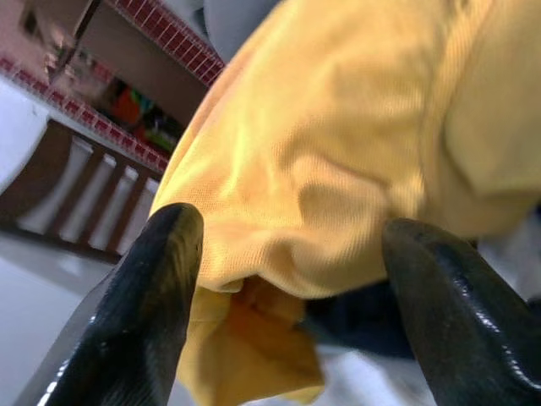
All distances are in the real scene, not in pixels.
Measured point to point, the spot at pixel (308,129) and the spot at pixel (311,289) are 5cm apart.
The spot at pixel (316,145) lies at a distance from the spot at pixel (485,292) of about 7cm.
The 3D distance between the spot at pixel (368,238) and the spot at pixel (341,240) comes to 1cm.
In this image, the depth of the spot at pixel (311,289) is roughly 12cm.
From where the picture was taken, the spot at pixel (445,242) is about 7cm away.
